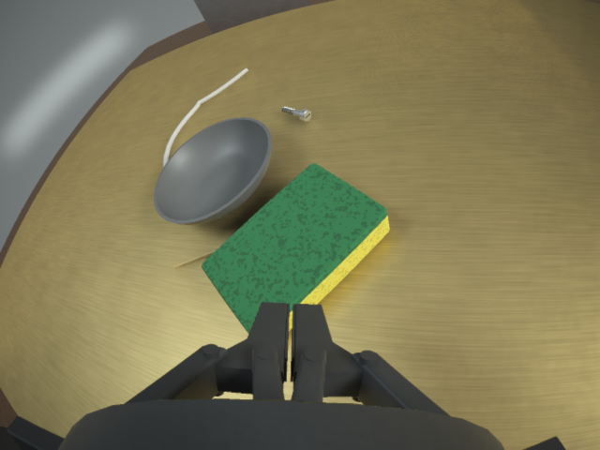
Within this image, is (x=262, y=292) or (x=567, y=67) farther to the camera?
(x=567, y=67)

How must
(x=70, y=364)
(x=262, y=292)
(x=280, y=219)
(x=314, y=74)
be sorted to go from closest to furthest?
(x=262, y=292), (x=280, y=219), (x=70, y=364), (x=314, y=74)

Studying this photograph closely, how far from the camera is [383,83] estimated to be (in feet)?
0.931

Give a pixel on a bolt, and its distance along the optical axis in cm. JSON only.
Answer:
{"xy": [303, 114], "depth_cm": 27.8}

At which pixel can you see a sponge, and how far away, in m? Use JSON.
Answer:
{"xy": [296, 245], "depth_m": 0.185}

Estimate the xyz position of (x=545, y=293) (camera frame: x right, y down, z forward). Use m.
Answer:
(0.145, 0.041, 0.138)

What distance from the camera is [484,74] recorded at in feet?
0.815

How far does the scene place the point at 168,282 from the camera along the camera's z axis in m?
0.236

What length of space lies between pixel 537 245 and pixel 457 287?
0.063 metres

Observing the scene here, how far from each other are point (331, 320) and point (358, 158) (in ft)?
0.423

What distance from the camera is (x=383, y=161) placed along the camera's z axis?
22.9 cm

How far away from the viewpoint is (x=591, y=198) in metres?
0.151

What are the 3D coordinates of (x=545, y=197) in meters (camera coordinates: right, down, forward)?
(0.171, -0.019, 0.167)

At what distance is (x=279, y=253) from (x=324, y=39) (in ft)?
1.137

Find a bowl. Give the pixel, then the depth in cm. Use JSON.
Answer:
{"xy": [214, 172], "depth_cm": 28.6}

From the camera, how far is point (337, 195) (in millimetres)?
196

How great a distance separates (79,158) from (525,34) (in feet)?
2.503

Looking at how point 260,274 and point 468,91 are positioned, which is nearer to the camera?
point 260,274

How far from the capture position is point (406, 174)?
0.709 feet

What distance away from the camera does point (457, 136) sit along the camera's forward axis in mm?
219
